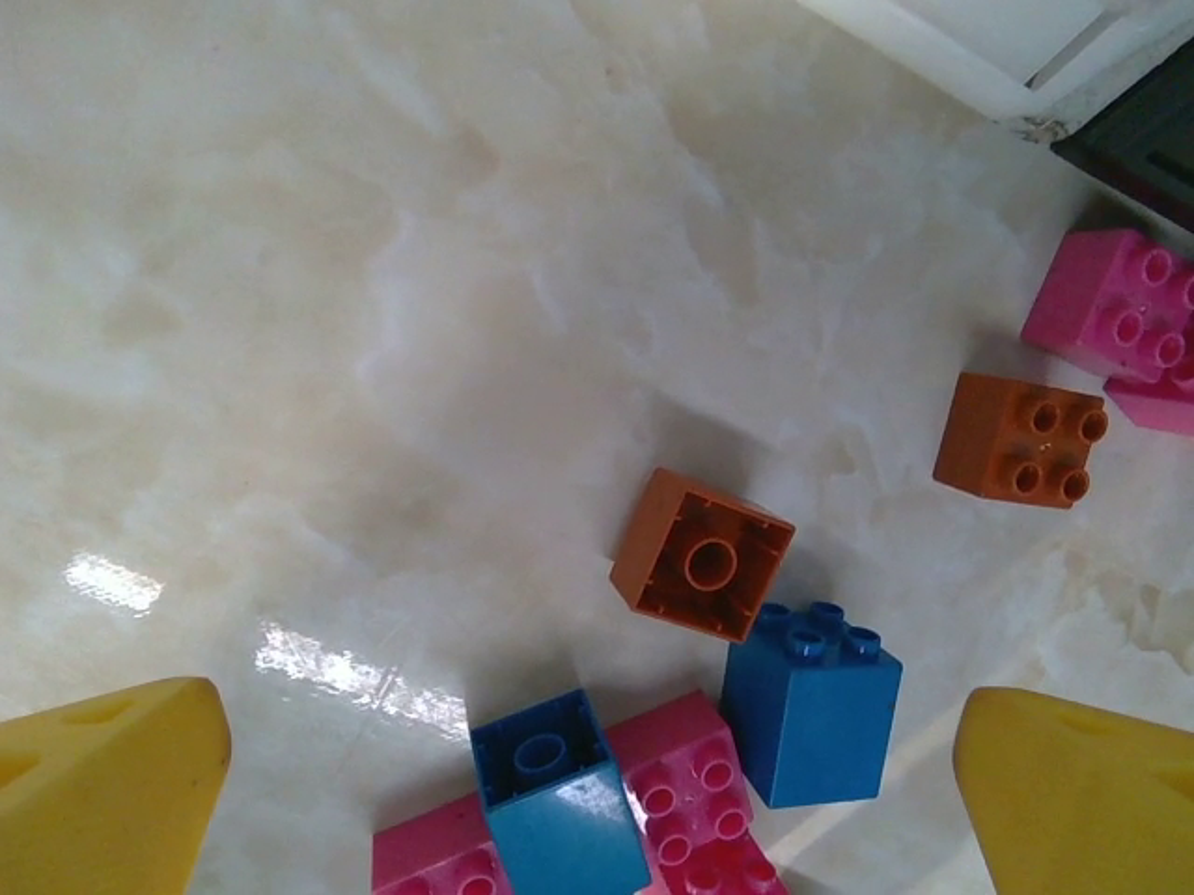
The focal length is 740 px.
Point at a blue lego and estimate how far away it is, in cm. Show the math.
Location: (810, 688)
Opposite edges: (722, 692), (893, 720)
Span in the image = √((893 − 722)² + (720 − 692)²) = 173 px
Real span ≈ 4.4 cm
Depth = focal length × real span ÷ span in the image = 740 × 4.4 ÷ 173 = 18.8 cm
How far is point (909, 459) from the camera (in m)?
0.205
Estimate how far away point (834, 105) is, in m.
0.178
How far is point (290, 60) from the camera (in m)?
0.148
